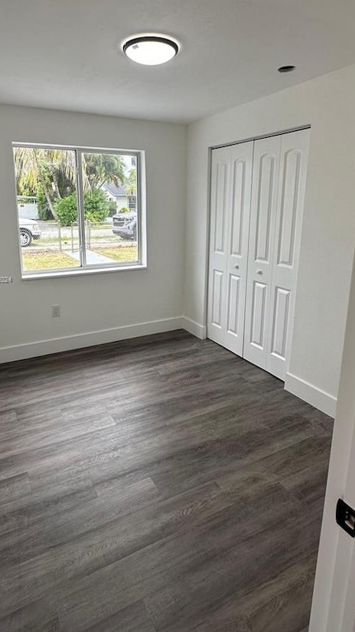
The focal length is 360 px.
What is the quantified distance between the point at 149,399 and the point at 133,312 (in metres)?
1.36

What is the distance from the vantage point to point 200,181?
3.63 metres

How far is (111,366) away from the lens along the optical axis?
3435 mm

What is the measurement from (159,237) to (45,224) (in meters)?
1.23

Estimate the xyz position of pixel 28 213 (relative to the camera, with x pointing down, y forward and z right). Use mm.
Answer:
(-990, 3237, -1426)

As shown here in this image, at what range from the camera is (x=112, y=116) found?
325cm

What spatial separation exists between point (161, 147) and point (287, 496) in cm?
324

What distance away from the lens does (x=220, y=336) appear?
3886 mm

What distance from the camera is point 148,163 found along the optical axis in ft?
11.7

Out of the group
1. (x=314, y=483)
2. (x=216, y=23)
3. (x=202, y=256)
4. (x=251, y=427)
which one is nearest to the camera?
(x=216, y=23)

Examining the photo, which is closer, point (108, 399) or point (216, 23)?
point (216, 23)

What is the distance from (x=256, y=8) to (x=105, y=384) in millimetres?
2734

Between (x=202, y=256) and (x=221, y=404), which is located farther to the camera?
(x=202, y=256)

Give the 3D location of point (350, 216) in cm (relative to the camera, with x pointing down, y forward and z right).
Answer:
(-66, 234, 113)

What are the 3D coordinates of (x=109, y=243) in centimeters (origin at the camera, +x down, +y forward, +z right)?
(-80, 377, -74)

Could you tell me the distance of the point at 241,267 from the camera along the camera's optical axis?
11.1 ft

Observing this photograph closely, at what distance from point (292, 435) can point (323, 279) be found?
1099 millimetres

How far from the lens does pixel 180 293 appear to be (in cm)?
429

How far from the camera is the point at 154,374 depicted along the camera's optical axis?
3.29 m

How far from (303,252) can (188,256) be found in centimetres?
162

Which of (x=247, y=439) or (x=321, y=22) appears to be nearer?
(x=321, y=22)

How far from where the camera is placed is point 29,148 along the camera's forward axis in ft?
10.1

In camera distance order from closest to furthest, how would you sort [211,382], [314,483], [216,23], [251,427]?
[216,23], [314,483], [251,427], [211,382]
